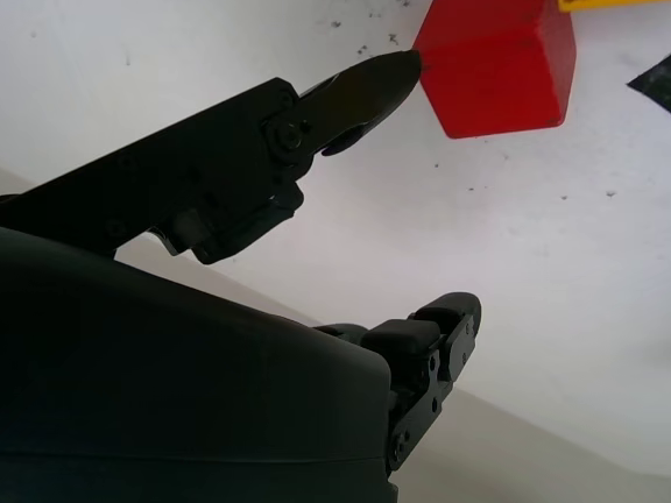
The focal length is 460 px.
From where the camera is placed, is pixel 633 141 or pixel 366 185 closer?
pixel 633 141

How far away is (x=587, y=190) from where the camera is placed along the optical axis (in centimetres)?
26.0

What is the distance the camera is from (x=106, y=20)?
290mm

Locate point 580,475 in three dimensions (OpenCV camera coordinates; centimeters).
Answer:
(53.9, 49.3, 98.6)

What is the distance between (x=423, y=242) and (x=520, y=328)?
0.541 ft

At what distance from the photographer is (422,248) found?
0.39 meters

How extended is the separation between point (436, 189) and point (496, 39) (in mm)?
164

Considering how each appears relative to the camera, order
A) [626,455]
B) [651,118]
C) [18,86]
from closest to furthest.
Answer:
[651,118] < [18,86] < [626,455]

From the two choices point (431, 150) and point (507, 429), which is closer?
point (431, 150)

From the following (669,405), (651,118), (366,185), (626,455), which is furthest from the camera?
(626,455)

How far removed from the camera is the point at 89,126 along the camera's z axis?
0.42 metres

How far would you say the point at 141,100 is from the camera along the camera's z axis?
0.35 m

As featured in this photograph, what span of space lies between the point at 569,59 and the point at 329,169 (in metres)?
0.19

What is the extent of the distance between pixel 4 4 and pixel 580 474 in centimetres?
119.8

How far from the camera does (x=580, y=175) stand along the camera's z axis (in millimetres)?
253

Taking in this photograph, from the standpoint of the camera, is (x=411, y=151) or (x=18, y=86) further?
(x=18, y=86)

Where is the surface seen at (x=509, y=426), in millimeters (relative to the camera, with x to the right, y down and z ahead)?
(327, 329, 848)

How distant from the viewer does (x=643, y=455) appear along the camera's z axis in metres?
0.69

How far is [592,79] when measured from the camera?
20.2 cm

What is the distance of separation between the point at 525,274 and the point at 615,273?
6.6cm

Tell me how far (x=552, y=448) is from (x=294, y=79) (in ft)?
2.91

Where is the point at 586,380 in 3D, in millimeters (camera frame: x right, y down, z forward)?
(290, 149, 518)

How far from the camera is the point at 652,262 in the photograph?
0.29 m
